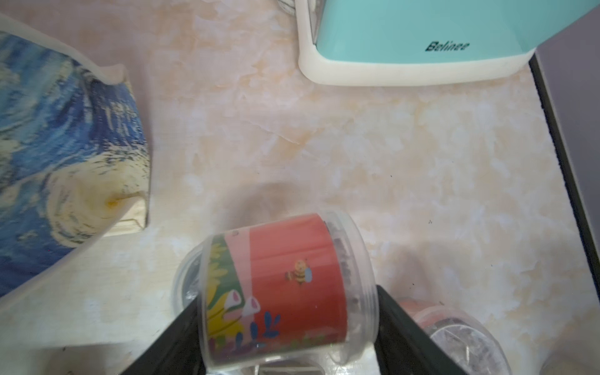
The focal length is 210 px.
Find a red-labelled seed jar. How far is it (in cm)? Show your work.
Position in the image: (286, 286)
Edge pixels: (201, 315), (374, 278)
Apparent size = √((374 - 201)² + (315 - 278)²) = 177 px
True size ≈ 6.4 cm
Distance from the camera = focal length × true size / apparent size = 210 × 6.4 / 177 = 7.6 cm
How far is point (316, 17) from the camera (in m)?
0.214
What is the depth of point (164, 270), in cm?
20.6
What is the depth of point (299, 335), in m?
0.074
